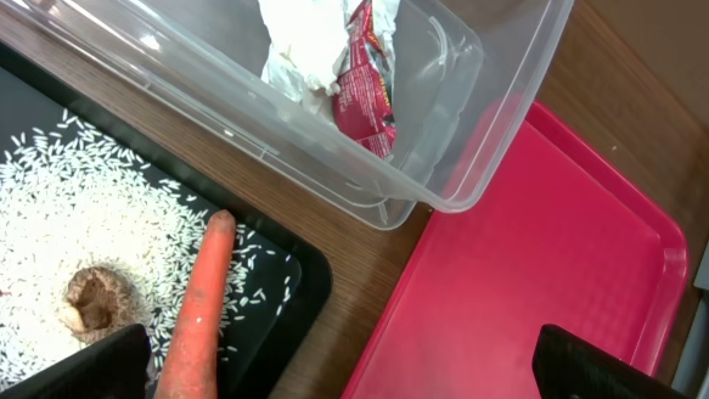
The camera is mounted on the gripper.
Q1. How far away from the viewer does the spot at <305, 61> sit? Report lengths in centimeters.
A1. Approximately 23.0cm.

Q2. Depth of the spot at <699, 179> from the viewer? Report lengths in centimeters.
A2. Approximately 45.9cm.

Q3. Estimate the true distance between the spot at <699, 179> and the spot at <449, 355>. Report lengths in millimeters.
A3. Approximately 379mm.

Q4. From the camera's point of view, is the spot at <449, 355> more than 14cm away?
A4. Yes.

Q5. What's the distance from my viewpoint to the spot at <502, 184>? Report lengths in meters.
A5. Approximately 0.352m.

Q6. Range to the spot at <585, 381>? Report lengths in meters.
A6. Approximately 0.076m.

